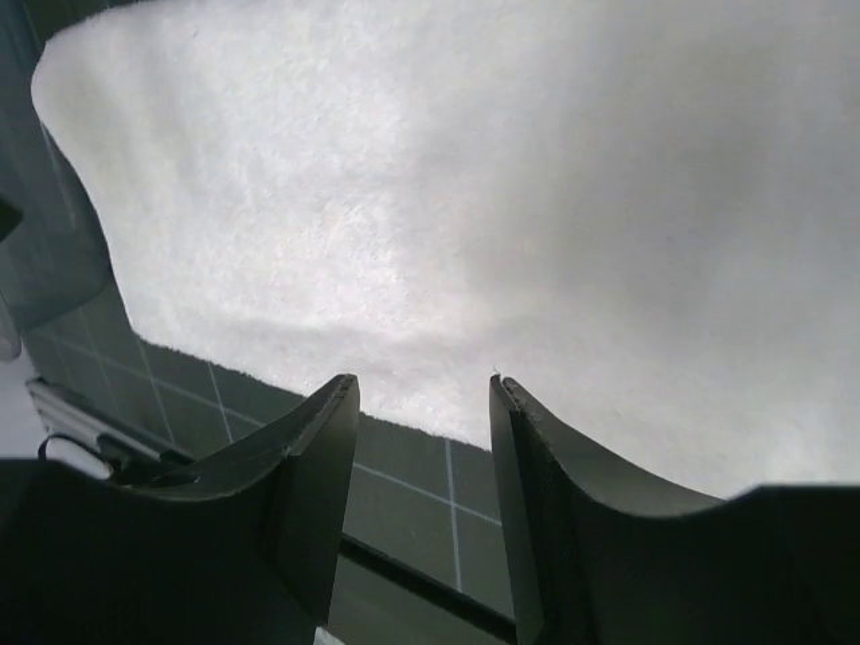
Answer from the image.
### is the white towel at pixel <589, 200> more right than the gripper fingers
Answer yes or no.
Yes.

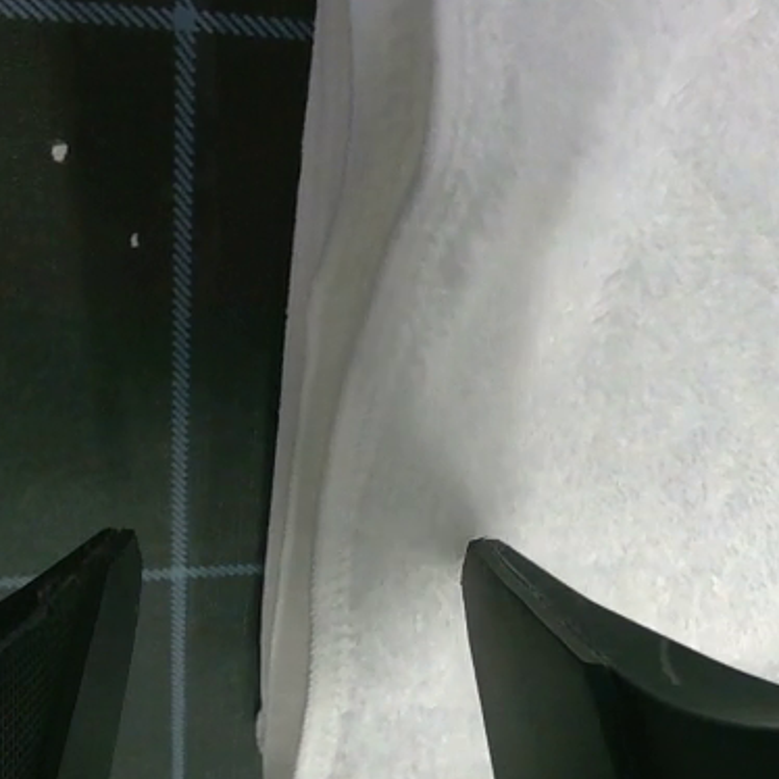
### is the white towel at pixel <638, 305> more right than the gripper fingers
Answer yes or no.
Yes.

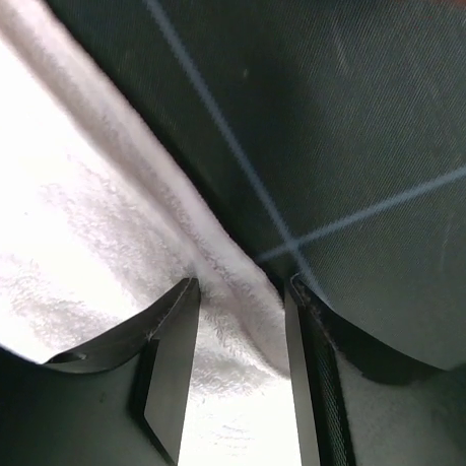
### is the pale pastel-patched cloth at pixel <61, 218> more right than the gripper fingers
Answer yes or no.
No.

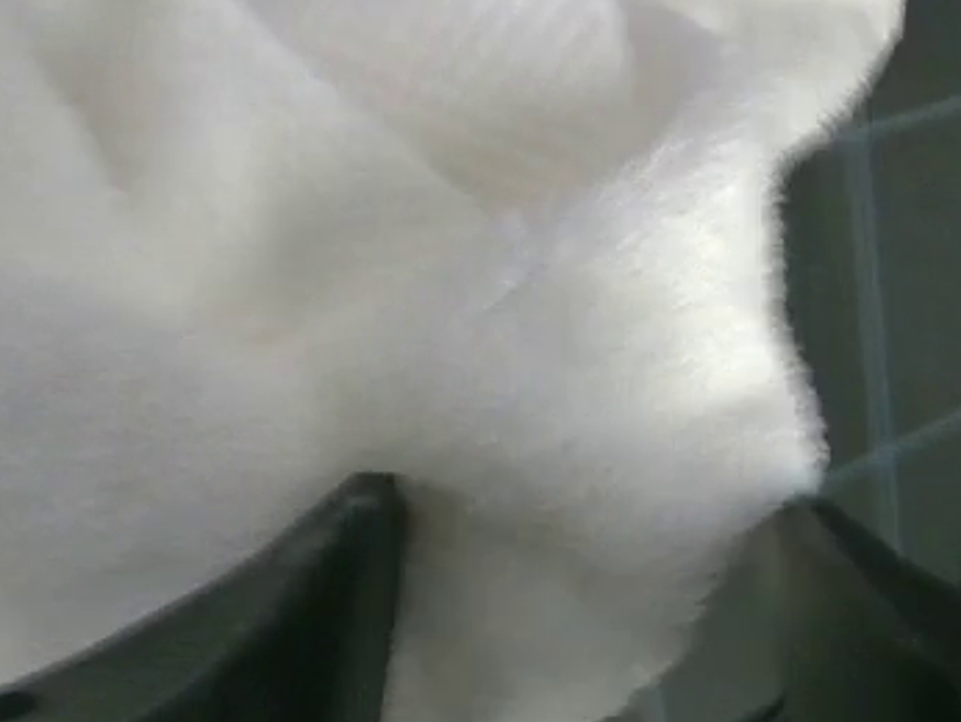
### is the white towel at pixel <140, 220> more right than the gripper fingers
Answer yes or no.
No.

